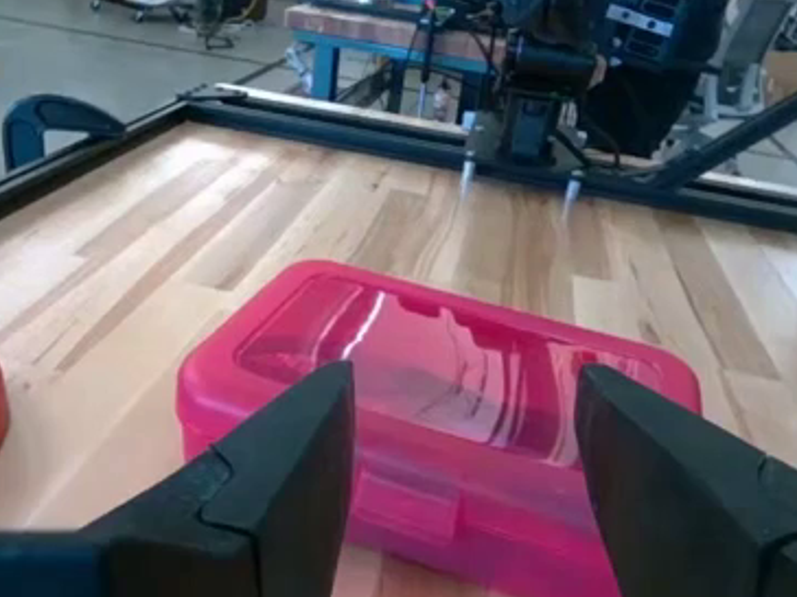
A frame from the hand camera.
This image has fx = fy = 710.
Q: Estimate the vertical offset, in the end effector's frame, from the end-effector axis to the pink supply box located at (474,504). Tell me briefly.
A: Should be 10.7 cm down.
